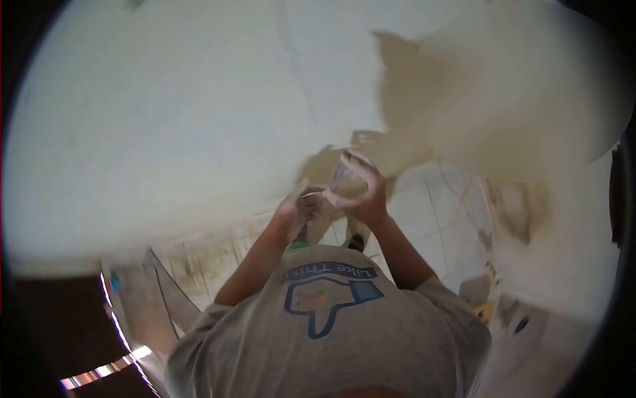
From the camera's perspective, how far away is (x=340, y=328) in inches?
8.17

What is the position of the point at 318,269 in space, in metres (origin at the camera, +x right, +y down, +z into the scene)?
(0.007, 0.137, 0.363)

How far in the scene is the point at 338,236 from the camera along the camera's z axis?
140.6 centimetres

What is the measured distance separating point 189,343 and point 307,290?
0.201m

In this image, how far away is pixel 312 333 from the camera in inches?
8.01

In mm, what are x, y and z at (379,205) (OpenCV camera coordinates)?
(120, 18, 369)

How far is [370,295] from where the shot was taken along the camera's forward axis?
10.94 inches

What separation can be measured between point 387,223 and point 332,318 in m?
0.213

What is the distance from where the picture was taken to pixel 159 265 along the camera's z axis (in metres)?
1.393

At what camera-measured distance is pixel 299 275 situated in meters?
0.357

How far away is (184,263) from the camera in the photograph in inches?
56.01

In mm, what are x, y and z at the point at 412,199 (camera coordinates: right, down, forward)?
(755, 30, 1463)

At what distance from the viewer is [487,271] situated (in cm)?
89.6

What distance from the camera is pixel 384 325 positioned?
7.94 inches
